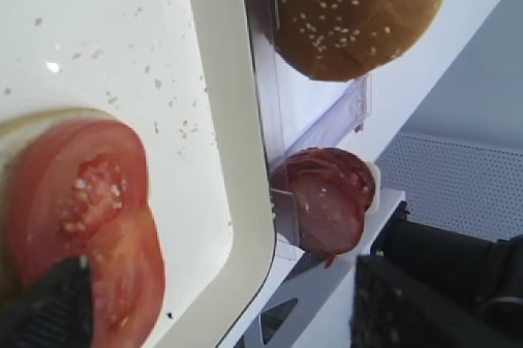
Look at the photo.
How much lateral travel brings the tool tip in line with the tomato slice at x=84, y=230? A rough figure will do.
45 mm left

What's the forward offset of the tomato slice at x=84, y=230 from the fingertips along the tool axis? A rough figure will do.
47 mm

